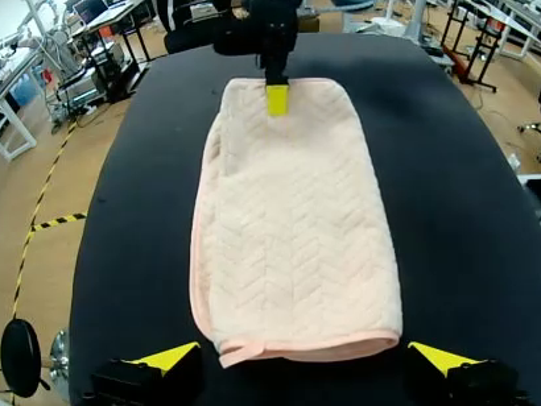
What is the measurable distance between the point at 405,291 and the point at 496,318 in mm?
121

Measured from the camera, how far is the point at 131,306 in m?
0.27

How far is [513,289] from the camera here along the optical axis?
0.23 metres

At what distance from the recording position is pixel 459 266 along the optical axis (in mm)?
254

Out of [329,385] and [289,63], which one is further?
[289,63]

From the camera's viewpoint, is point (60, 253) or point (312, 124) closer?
point (312, 124)

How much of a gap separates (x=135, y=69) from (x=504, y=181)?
8.372 ft

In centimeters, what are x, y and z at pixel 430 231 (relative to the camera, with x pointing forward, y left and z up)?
(28.2, -18.3, -2.8)

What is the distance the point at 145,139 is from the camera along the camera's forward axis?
0.42m

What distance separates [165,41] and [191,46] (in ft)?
0.69

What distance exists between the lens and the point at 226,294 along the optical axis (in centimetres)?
23.7

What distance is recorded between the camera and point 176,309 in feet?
0.87

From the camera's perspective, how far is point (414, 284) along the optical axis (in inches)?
9.90

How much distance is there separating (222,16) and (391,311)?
1874 millimetres

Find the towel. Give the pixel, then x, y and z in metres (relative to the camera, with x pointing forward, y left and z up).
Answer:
(297,233), at (0.262, -0.025, -0.029)

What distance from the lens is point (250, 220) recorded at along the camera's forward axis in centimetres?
28.0

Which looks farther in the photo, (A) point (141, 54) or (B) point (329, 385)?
(A) point (141, 54)

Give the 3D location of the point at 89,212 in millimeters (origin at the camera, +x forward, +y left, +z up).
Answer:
(351, 269, -5)
